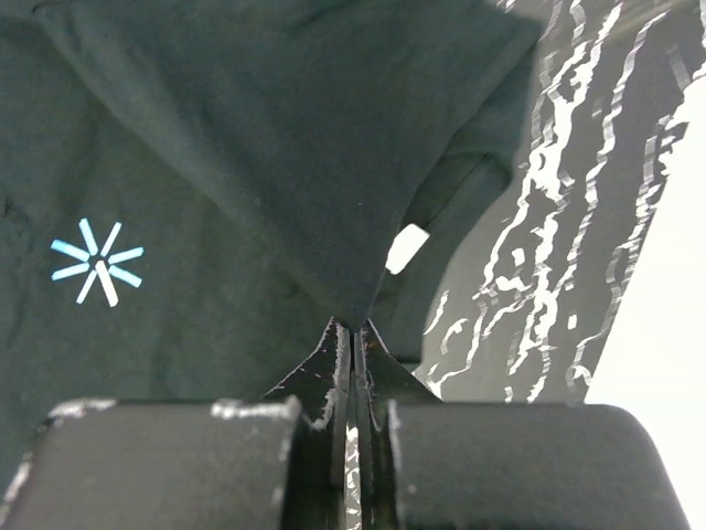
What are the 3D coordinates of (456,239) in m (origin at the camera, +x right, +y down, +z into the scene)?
(0.068, -0.021, 0.300)

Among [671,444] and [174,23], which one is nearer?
[174,23]

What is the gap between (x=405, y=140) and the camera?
26.3cm

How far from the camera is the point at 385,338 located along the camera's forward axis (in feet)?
0.991

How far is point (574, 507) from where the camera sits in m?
0.030

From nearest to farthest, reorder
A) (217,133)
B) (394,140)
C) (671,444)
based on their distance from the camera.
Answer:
(217,133) → (394,140) → (671,444)

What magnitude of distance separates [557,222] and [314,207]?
0.183m

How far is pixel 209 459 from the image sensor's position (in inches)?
1.25

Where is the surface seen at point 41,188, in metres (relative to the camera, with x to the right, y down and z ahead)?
(-0.188, -0.048, 0.254)

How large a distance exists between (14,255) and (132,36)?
0.148 meters

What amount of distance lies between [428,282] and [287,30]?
0.592 feet

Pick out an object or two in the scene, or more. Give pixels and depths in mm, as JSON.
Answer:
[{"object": "starburst", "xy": [97, 264], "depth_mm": 267}, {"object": "black t-shirt", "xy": [276, 144], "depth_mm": 239}]

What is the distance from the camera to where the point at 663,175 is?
0.317m

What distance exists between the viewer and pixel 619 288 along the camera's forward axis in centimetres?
32.8

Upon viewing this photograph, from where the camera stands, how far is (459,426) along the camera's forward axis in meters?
0.033

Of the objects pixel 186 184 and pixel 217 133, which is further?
pixel 186 184

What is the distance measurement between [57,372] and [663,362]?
0.446 m

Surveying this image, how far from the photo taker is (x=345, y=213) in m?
0.244
